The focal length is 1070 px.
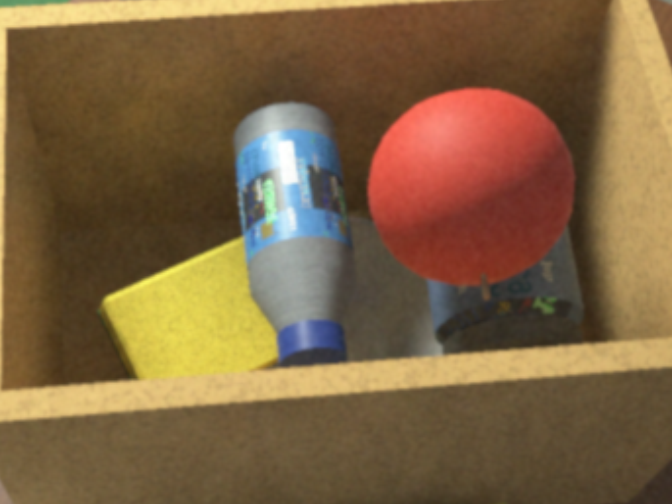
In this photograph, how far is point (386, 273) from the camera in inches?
23.33

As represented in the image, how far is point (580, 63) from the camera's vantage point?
55.2 cm

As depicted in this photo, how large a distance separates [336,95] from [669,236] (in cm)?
17.5

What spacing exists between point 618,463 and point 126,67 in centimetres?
29.4

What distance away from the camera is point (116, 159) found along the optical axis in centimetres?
56.4

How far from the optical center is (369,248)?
59.1cm

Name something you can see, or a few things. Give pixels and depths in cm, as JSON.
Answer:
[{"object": "bottle", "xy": [296, 230], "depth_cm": 46.7}]

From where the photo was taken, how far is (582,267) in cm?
57.2

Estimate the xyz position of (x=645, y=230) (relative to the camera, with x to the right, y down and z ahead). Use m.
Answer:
(0.137, -0.009, 0.493)

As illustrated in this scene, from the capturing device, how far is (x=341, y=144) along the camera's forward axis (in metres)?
0.580

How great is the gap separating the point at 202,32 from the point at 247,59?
0.029 metres

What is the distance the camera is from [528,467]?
49.2cm

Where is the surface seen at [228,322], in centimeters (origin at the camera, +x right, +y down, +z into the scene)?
(-5.1, 3.3, 50.4)

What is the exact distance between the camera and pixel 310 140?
0.494 meters

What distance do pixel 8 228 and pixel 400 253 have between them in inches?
6.34
